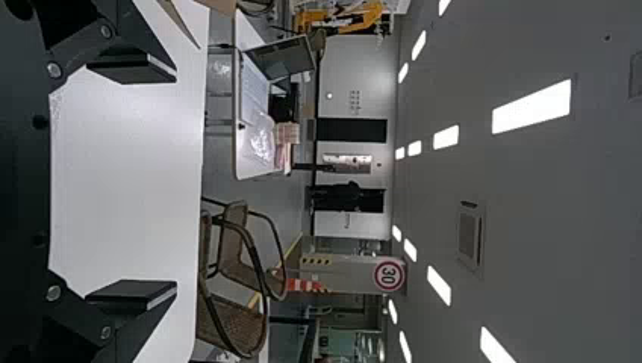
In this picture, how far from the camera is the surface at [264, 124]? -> ~1.40 m
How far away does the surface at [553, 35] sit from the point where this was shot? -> ~2.65 m
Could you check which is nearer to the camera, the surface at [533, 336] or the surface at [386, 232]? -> the surface at [533, 336]
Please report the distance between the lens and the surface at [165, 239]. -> ~0.52 m
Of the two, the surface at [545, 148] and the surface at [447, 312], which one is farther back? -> the surface at [447, 312]
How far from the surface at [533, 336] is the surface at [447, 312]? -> ~2.24 m
